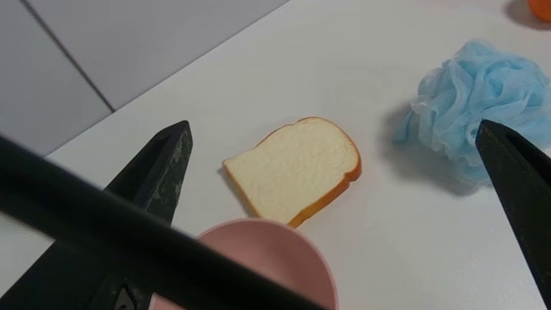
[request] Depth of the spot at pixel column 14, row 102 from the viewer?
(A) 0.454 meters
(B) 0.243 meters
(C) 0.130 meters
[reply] (A)
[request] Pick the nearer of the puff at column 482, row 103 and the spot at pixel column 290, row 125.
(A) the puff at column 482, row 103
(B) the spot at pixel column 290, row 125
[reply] (A)
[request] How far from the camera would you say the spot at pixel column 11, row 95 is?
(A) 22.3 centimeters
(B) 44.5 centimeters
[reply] (B)
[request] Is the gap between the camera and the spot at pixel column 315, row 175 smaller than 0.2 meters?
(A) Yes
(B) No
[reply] (B)
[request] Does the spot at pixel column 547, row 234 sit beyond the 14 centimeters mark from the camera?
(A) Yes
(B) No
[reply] (B)
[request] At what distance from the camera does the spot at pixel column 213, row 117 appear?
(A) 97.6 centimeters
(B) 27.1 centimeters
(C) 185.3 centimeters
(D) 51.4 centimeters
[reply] (D)
